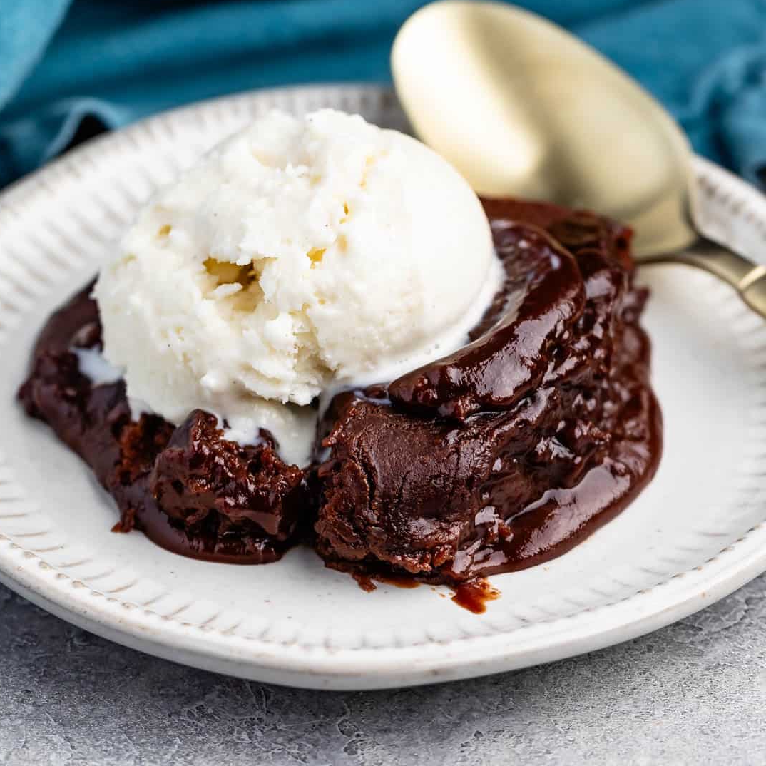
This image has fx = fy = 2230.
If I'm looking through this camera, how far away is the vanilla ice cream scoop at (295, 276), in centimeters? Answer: 38cm
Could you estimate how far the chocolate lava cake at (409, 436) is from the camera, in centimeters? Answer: 36cm
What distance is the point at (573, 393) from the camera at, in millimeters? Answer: 377mm
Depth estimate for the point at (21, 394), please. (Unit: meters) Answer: 0.40m
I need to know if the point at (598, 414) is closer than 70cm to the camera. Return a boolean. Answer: True
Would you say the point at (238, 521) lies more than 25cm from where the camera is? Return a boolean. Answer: True
